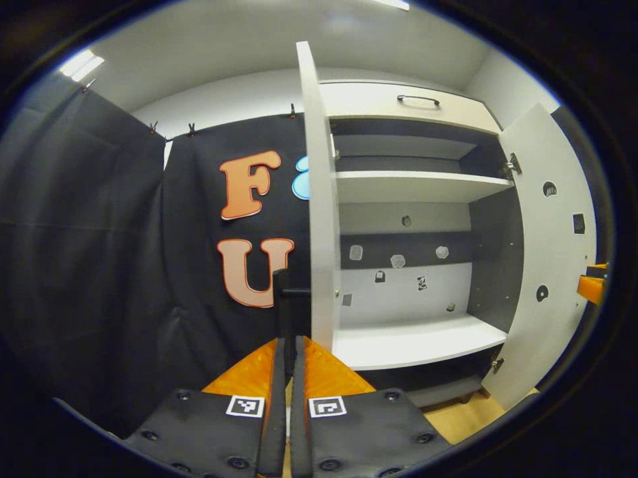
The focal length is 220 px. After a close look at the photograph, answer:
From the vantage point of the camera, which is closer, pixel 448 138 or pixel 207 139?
pixel 448 138

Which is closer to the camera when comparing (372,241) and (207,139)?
(372,241)

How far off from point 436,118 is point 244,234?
29.75 inches

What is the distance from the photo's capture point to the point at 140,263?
599 mm

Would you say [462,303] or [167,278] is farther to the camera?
[167,278]

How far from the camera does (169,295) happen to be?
2.314ft

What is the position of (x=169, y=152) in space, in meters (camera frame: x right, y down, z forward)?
(-0.717, -0.500, 0.776)

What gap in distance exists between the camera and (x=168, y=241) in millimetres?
722

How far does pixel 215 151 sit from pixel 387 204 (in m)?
0.770

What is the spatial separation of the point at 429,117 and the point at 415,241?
0.419 meters

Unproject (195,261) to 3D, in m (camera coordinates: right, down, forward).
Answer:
(-0.519, 0.107, 0.782)

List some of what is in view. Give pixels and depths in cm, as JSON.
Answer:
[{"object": "white shoe cabinet", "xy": [410, 186], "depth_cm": 40.9}]

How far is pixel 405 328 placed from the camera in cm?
53.6

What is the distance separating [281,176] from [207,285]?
1.958ft

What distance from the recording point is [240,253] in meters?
0.757

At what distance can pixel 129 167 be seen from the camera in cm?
55.6

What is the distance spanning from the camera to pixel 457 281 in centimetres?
57.0

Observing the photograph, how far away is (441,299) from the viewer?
58.3 centimetres
